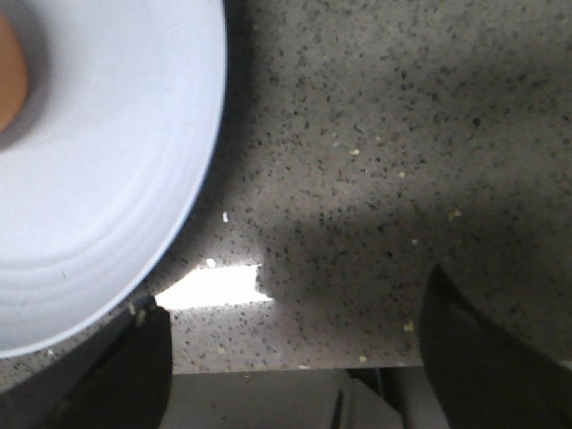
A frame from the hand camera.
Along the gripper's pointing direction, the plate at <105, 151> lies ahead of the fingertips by 4 in.
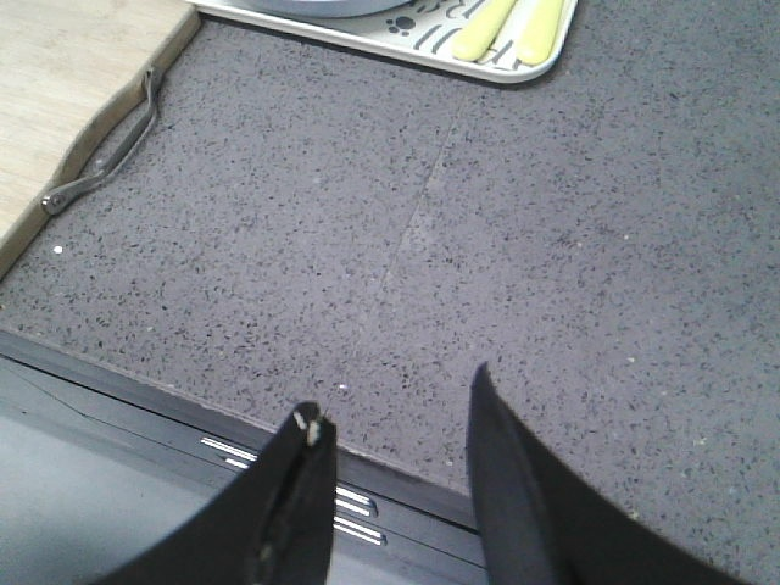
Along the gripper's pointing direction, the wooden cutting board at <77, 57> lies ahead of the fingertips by 12 in.
